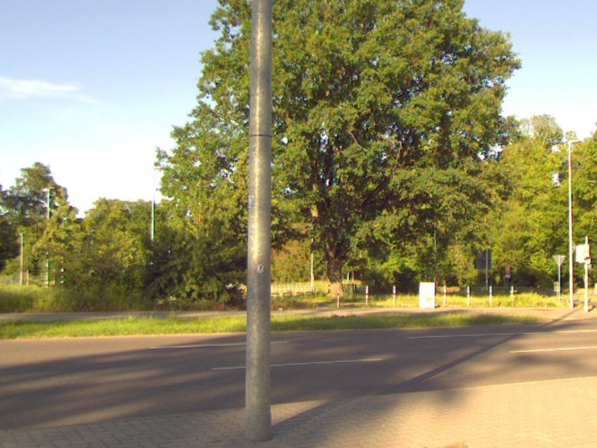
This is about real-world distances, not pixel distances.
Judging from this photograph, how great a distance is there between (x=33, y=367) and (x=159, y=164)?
3136cm

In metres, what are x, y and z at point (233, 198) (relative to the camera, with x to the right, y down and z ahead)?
(-2.75, -1.01, 30.13)

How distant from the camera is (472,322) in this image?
20412 mm

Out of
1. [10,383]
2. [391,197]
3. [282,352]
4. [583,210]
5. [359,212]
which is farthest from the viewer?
[583,210]

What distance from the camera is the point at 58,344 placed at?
12.9m

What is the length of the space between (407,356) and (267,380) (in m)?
3.33

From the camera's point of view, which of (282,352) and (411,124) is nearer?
(282,352)

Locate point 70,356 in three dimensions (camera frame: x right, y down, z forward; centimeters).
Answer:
(-358, 201, 1116)

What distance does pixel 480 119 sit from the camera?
40.7m

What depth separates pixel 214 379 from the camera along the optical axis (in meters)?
8.61

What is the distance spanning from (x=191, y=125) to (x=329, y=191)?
386 inches

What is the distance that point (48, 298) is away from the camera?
2460 centimetres

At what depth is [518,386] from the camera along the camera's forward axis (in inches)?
300

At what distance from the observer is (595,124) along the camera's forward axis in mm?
77362

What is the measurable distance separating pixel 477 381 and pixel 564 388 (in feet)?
3.14

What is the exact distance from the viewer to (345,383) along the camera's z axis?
8.46m

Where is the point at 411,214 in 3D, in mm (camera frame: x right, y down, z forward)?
(7942, -637, 49078)

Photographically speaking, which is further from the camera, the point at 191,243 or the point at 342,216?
the point at 342,216

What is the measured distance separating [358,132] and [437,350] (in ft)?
102

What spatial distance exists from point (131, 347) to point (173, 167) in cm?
3020

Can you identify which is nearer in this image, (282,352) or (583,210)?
(282,352)

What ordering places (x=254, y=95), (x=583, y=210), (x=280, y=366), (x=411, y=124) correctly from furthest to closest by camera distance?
(x=583, y=210), (x=411, y=124), (x=280, y=366), (x=254, y=95)

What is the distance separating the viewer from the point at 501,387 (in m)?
7.58
